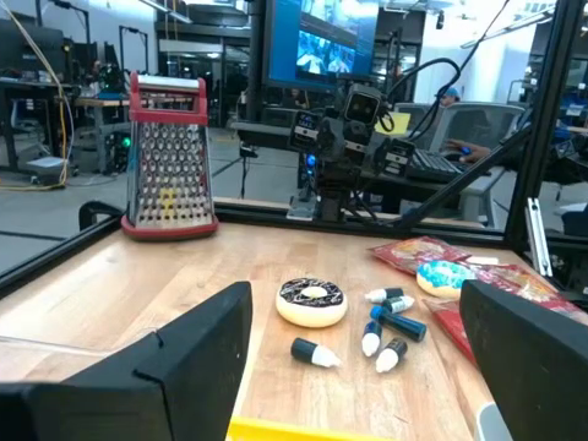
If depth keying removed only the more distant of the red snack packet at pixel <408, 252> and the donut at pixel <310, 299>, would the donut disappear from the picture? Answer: no
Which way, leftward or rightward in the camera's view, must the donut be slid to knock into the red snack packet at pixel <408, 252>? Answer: rightward
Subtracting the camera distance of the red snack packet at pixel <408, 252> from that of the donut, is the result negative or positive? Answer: negative
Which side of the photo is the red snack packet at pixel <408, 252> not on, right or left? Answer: left
